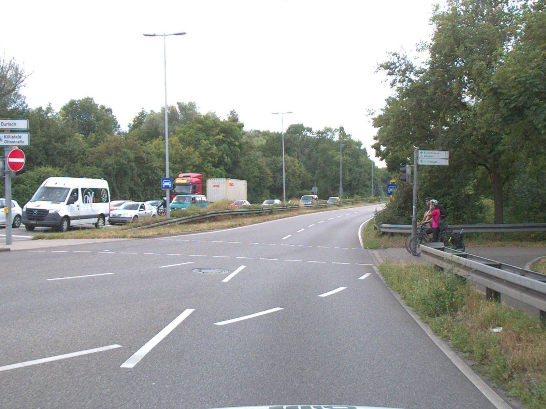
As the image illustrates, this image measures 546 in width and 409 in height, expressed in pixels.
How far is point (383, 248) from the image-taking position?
21.0 metres

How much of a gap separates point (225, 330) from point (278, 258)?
9.47m

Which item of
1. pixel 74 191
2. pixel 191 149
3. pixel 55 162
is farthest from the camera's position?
pixel 191 149

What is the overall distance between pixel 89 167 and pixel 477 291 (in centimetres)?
5290

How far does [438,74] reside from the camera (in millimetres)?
21444

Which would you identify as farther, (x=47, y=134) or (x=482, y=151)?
(x=47, y=134)

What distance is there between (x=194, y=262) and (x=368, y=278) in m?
4.63

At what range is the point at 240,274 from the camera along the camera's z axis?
12.4m

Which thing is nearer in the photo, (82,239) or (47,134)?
(82,239)

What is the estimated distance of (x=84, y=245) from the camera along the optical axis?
19135 millimetres

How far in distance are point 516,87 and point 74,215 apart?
2162 cm

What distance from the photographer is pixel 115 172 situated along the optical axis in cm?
5690

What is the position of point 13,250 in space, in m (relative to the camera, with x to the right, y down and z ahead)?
(-7.85, 1.34, 16.83)

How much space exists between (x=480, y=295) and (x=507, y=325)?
253 cm

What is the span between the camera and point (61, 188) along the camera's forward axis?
27.8m

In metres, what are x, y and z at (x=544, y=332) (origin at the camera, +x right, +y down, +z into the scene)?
(2.87, 1.29, 5.77)

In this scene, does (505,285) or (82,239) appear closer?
(505,285)

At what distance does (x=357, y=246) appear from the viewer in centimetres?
2196

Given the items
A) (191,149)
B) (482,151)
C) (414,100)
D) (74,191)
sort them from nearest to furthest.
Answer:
(414,100), (482,151), (74,191), (191,149)

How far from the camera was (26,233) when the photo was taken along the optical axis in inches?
1011

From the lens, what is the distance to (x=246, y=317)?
7693 mm

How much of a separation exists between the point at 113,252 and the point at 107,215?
15.4m

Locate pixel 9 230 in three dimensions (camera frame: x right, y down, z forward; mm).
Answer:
(-12684, 1213, 26751)
